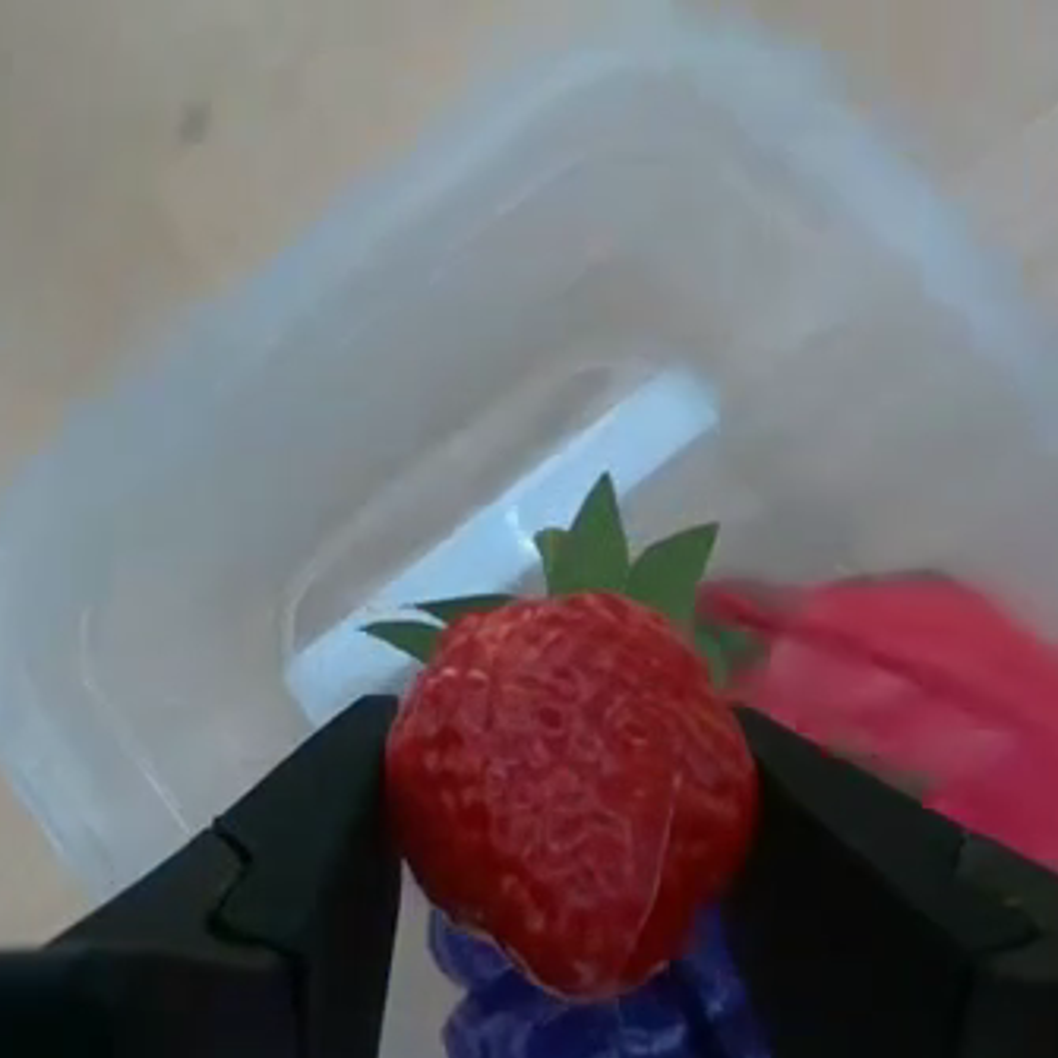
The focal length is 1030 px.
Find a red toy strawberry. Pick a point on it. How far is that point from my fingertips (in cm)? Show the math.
Where the fingertips would meet: pixel (570, 755), depth: about 11.0 cm
Red toy strawberry: pixel (570, 769), depth: about 7.8 cm
Ahead = object depth - fingertip depth = 7.8 - 11.0 = -3.2 cm
Right of the fingertips: about -0.3 cm
Down from the fingertips: about -0.4 cm
Straight-line distance = sqrt(ahead^2 + right^2 + down^2) = sqrt((-3.2)^2 + (-0.3)^2 + (-0.4)^2) = 3.2 cm
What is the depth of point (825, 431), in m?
0.163
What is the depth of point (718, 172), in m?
0.166
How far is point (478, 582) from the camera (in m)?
0.167
